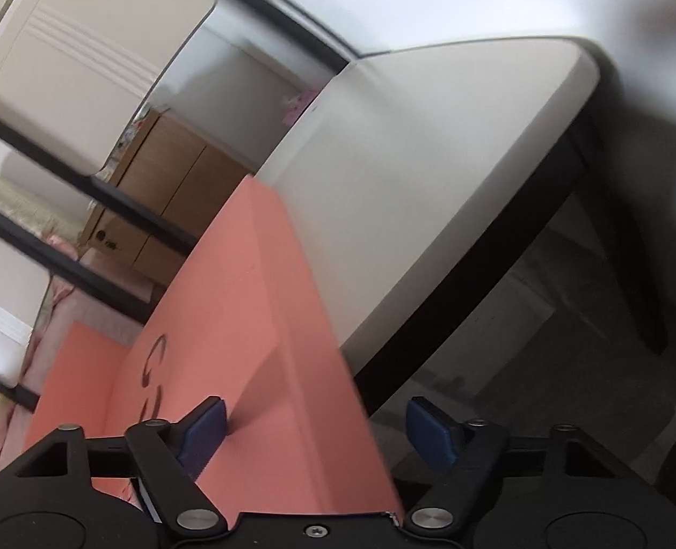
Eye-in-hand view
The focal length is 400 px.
camera range to point (111, 273) (cm):
103
farther from viewpoint point (265, 273) vs point (511, 460):
point (265, 273)
range point (4, 437) to point (81, 388) (cm):
39
distance from camera to point (354, 204) (cm):
23
point (57, 334) observed depth (cm):
72
